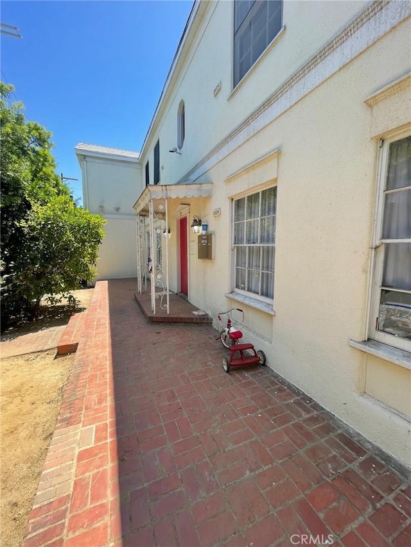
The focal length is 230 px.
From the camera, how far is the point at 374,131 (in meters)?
2.08

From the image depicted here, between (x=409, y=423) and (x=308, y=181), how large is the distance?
104 inches

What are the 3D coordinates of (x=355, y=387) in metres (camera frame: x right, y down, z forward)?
(1.57, 1.20, 2.36)

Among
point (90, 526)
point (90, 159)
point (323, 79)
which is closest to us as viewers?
point (90, 526)

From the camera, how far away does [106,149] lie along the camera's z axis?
14.2m

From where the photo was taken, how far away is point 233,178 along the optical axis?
436 cm

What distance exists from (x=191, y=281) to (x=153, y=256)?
5.39ft

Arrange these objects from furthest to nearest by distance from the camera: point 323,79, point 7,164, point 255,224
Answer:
point 7,164, point 255,224, point 323,79

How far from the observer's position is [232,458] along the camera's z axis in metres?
2.05

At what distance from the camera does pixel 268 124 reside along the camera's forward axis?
343 cm

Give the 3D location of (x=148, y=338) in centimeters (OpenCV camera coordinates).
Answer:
(-123, 141, 488)

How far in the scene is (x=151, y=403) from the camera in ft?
9.27

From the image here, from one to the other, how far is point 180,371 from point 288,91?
4.29 m

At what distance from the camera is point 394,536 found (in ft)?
4.85

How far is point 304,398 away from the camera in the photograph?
2879 millimetres

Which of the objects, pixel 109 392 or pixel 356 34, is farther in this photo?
pixel 109 392

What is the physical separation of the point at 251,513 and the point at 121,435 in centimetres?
140

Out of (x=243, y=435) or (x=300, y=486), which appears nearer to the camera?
(x=300, y=486)

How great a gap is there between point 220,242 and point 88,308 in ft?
17.1

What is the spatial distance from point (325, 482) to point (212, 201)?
490 centimetres

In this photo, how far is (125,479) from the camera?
1860mm

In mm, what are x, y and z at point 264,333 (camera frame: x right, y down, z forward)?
(1007, 1023, 3816)

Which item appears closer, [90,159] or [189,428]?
[189,428]
